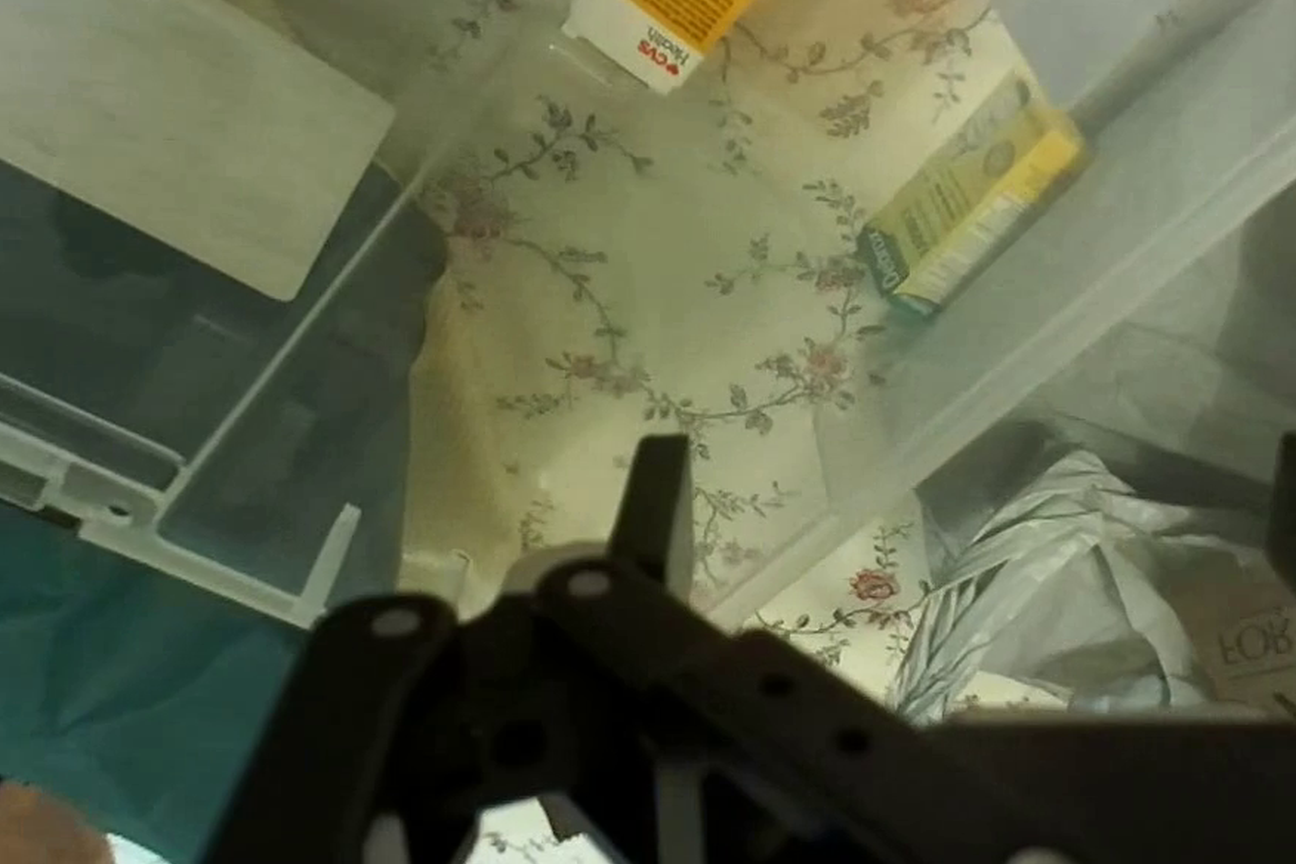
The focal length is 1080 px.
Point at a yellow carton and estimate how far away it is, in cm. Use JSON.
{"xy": [991, 176], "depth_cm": 44.8}
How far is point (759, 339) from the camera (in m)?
0.528
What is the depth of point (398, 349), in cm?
41.9
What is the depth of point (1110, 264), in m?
0.200
